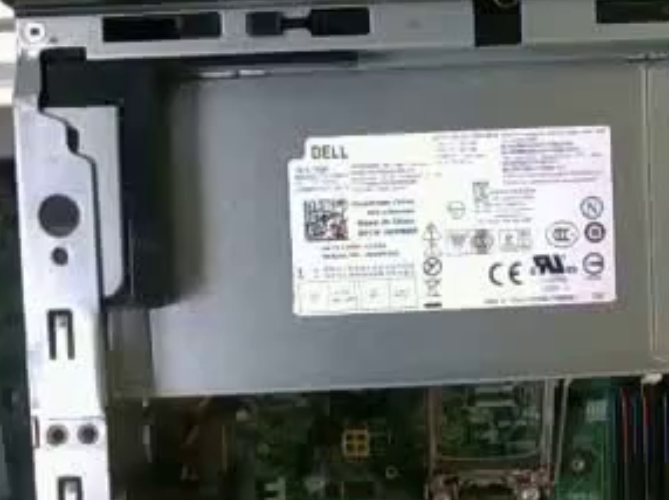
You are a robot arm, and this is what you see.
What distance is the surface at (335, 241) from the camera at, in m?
Estimated at 0.222 metres.
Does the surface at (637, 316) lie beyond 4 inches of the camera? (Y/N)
Y
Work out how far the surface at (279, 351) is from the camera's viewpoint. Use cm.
Looks like 22.2 centimetres.
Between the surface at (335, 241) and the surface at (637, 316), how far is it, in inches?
I'd say 3.0 inches.
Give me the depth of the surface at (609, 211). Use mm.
Close to 223 millimetres.
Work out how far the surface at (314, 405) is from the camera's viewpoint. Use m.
Close to 0.364 metres.
